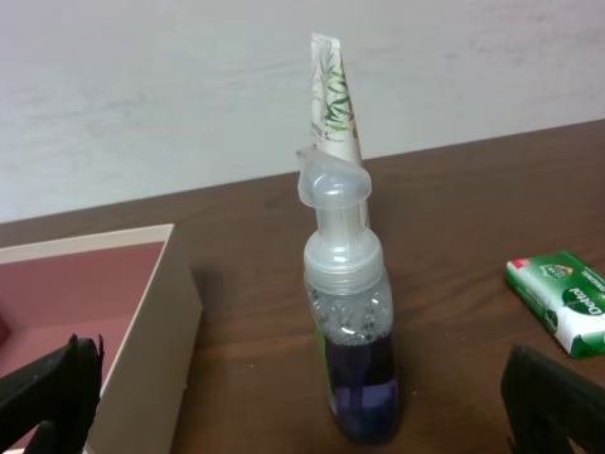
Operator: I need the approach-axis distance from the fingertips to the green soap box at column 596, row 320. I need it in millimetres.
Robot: 151 millimetres.
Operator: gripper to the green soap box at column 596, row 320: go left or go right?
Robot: Right.
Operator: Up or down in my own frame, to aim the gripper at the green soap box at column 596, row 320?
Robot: Down.
